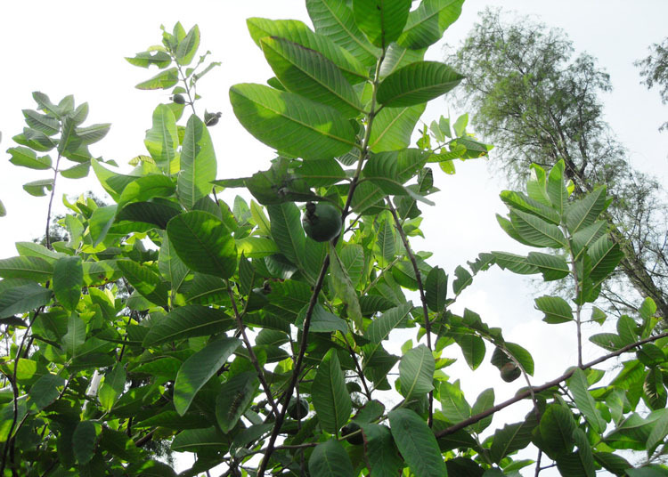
**I'd like to know the width of the green leaf at (291, 122). I need it in cm. Leave out the unit.**
4.5

**Before I do anything, I need to know how wide the small green fruit at (321, 222) is. I need it in cm. Leave out the unit.**
3.6

**distance from camera to the green leaf at (291, 122) in cm? Leave out the unit.**
44.0

